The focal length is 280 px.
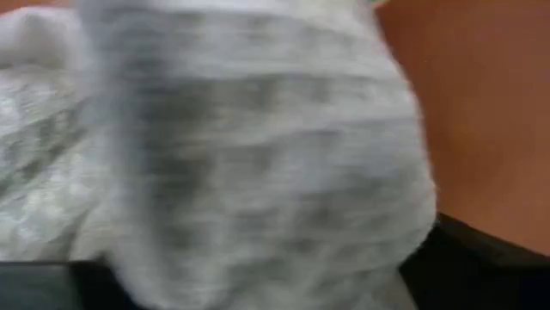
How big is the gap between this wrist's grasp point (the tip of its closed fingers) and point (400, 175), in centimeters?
4.2

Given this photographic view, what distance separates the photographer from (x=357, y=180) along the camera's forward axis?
2.97 inches

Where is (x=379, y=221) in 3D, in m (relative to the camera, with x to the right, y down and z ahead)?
(0.028, 0.018, 0.076)

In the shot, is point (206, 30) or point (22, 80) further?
point (22, 80)

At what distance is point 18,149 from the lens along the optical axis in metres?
0.103

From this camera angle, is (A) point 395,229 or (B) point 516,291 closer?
(B) point 516,291

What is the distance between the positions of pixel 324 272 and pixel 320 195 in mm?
22

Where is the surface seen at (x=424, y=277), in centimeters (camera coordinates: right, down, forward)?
(4.0, 3.3, 7.5)

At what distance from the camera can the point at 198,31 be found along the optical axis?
0.254 feet

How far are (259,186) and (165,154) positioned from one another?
0.025 m

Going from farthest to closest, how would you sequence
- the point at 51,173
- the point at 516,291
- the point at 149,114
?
the point at 51,173
the point at 149,114
the point at 516,291

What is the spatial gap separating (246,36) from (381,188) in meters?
0.058

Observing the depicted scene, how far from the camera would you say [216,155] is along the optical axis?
73 millimetres

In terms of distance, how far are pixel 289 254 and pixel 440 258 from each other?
0.124 feet

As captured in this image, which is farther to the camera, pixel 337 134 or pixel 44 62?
pixel 44 62

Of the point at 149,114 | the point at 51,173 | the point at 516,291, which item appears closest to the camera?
the point at 516,291

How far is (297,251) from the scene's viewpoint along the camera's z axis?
73 millimetres

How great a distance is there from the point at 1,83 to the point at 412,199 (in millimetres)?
151

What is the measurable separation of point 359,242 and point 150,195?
56mm

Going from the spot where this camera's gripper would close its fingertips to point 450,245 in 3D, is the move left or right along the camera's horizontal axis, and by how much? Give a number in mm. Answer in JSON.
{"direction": "right", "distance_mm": 31}

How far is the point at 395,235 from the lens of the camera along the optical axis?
0.077m

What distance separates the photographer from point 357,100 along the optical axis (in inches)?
3.29

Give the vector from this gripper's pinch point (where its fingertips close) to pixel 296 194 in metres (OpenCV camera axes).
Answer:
(-0.005, -0.010, -0.038)

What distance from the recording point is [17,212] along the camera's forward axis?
0.332ft

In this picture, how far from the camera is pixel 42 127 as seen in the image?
0.106 meters

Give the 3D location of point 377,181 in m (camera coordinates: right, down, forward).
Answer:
(0.028, 0.006, 0.076)
